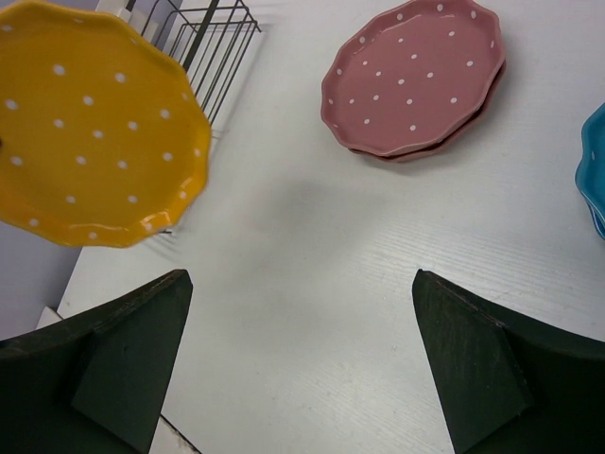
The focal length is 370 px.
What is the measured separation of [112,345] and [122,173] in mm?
267

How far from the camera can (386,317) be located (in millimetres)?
373

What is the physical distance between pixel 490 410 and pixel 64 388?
0.093 metres

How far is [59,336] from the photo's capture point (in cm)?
8.1

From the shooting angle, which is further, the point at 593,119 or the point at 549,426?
the point at 593,119

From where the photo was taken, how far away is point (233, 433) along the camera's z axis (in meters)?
0.434

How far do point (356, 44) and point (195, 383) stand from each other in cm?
47.8

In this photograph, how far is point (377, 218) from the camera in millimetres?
406

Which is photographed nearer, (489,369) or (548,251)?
(489,369)

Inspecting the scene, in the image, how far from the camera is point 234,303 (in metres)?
0.484

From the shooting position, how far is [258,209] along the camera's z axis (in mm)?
504

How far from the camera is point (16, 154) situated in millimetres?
290

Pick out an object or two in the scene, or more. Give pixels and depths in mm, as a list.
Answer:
- turquoise plate (594, 175): 274 mm

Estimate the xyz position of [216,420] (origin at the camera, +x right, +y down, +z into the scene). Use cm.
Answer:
(-10.0, 23.8, 45.1)

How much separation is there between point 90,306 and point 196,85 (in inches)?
17.29

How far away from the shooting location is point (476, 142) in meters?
0.369

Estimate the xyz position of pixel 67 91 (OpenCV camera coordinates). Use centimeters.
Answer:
(-17.8, -10.3, 28.3)

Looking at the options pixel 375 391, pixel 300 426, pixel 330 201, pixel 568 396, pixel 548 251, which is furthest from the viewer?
pixel 330 201
